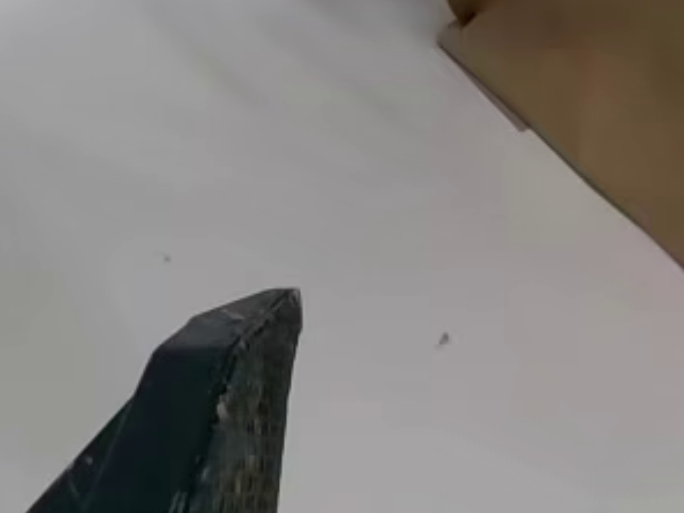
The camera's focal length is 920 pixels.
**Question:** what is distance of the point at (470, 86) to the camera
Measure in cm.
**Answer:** 34.3 centimeters.

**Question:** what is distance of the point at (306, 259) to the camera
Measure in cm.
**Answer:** 29.8 centimeters.

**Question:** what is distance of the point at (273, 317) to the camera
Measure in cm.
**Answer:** 9.1 centimeters.

